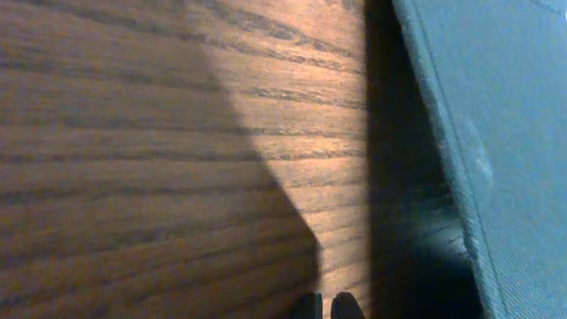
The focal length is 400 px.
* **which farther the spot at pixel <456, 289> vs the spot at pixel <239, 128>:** spot at pixel <456, 289>
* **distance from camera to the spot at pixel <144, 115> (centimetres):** 6.2
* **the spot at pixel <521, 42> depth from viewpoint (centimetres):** 13.2
